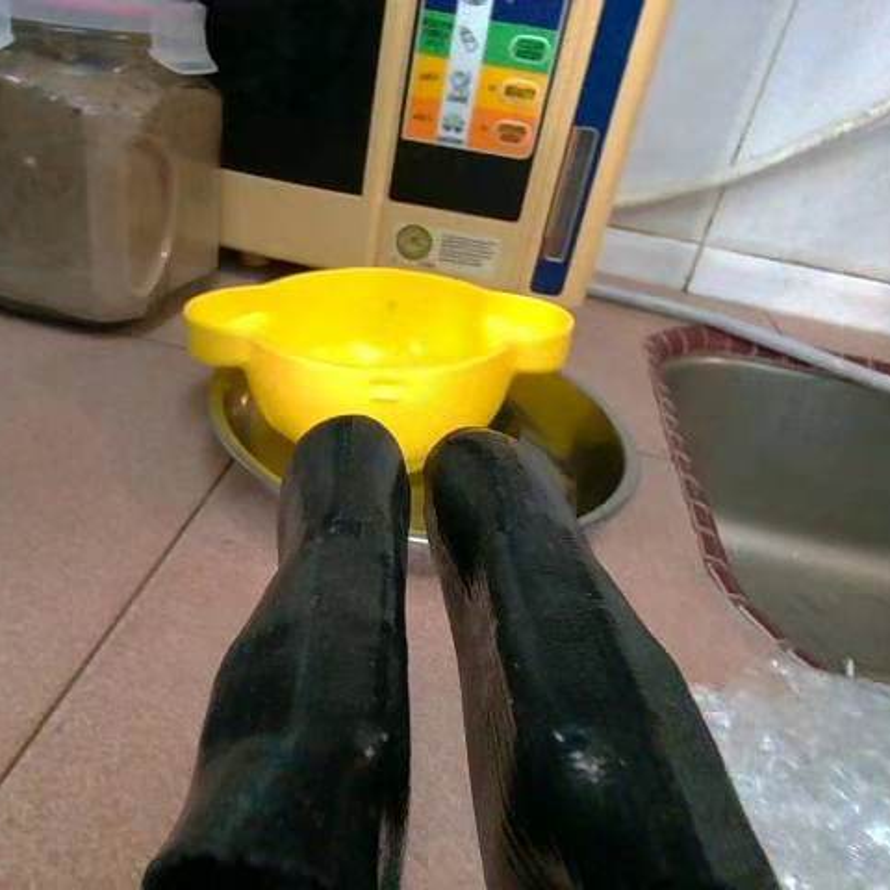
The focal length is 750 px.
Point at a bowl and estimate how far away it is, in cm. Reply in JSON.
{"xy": [381, 342], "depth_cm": 32.1}
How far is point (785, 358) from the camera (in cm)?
48.1
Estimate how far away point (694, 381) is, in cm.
47.2
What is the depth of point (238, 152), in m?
0.391
